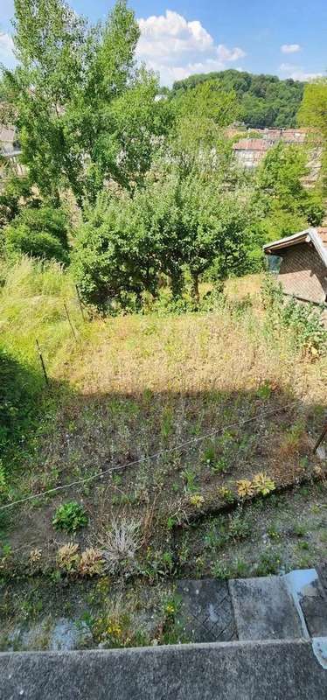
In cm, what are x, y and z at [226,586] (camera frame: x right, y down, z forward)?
(45, 169, 228)

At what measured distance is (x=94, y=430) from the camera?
364cm

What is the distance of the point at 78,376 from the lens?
459 cm

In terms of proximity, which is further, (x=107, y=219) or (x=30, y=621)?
(x=107, y=219)

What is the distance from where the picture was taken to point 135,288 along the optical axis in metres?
7.24

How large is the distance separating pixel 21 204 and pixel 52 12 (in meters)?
6.03

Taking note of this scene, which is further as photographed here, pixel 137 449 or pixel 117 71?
pixel 117 71

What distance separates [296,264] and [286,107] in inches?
3693

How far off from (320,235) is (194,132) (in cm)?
1332

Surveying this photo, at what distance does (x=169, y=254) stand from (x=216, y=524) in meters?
5.52

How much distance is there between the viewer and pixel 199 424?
368 centimetres

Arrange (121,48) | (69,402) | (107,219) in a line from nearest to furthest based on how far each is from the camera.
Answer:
1. (69,402)
2. (107,219)
3. (121,48)

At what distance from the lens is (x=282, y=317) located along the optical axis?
5.67 meters

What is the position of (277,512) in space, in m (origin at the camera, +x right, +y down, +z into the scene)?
(1.02, 1.46, 2.86)

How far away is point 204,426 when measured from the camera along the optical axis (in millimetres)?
3729

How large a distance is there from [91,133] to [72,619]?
14.0 metres

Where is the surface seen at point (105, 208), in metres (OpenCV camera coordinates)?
(-1.20, -2.93, 6.61)

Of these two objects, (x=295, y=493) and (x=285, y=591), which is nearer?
(x=285, y=591)

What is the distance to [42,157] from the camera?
12312 mm

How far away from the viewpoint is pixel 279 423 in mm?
3740

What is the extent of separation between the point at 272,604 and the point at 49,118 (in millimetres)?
14507

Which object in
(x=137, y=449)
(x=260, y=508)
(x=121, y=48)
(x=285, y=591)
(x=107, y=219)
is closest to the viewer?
(x=285, y=591)

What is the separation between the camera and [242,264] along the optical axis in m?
7.15
